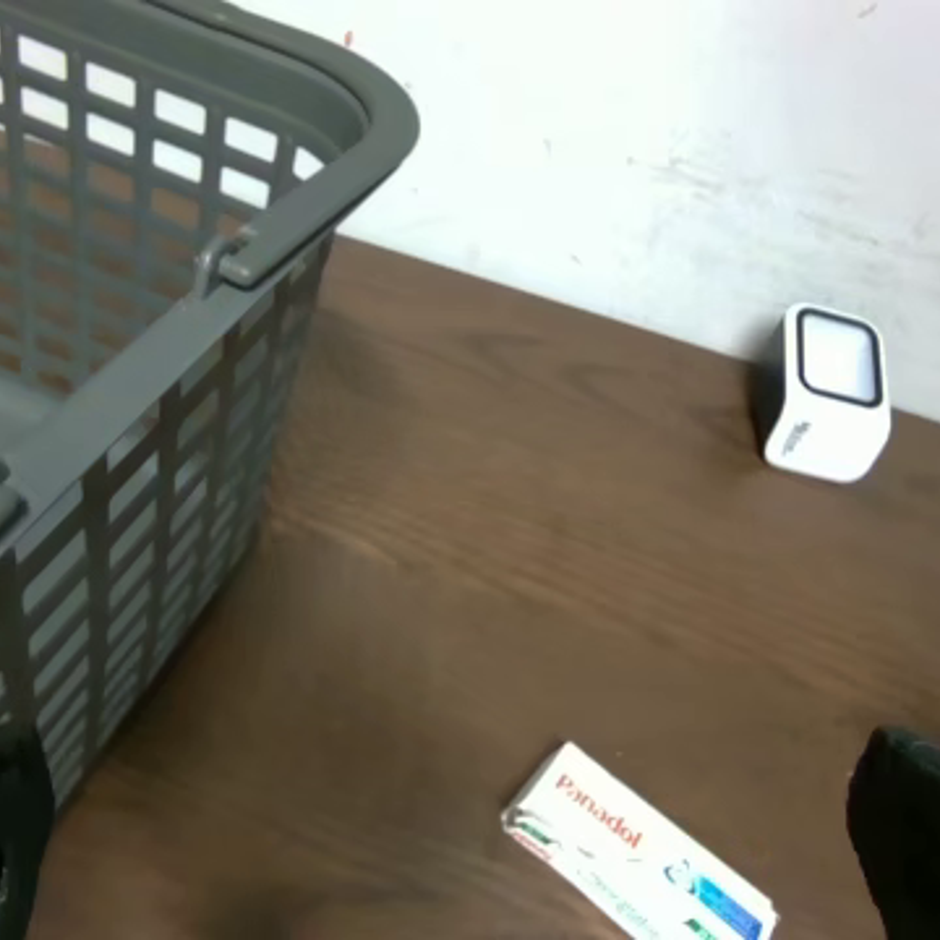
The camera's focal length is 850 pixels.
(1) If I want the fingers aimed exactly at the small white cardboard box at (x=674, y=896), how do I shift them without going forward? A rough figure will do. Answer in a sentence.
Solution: Go 107 millimeters to the right and 277 millimeters down.
